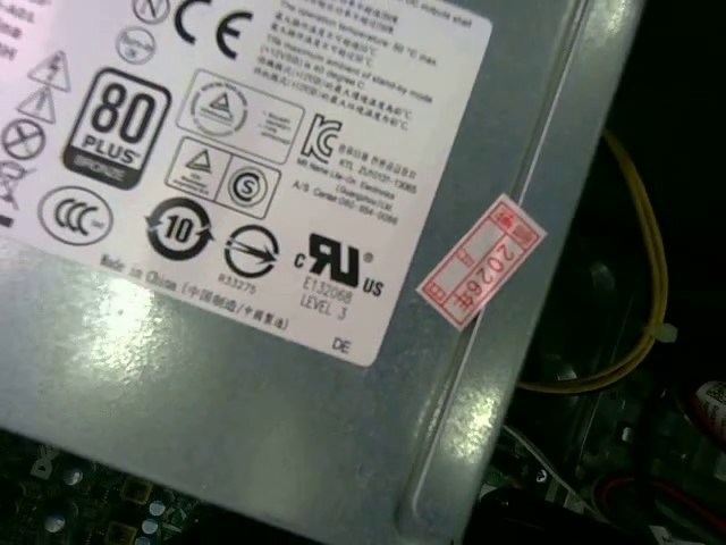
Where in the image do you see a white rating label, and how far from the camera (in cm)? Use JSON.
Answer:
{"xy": [228, 170], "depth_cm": 5.0}

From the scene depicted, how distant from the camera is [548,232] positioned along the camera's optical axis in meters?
0.052

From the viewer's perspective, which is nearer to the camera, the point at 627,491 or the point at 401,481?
the point at 401,481

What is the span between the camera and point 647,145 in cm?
12.9

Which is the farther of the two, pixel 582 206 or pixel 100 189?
pixel 582 206

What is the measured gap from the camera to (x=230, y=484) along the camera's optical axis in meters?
0.048

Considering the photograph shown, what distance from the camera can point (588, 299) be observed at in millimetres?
210

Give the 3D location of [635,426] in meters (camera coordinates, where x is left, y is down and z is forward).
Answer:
(-0.124, 0.067, 0.202)

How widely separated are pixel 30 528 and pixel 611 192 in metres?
0.265

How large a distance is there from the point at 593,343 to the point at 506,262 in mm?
185

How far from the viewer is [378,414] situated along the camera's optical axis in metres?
0.049

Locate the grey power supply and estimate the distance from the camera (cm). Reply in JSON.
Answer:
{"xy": [342, 397], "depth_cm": 4.9}

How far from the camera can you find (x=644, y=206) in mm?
119

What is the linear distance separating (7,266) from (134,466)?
2.5 centimetres

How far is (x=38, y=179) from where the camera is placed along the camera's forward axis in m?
0.048

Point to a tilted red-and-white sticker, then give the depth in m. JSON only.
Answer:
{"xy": [482, 274], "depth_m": 0.051}

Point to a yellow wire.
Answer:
(656,252)

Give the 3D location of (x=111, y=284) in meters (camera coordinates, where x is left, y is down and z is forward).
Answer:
(0.027, 0.001, 0.048)

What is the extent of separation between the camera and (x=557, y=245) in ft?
0.169

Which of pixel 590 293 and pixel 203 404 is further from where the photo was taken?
pixel 590 293

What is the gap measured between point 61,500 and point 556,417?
21.5 centimetres
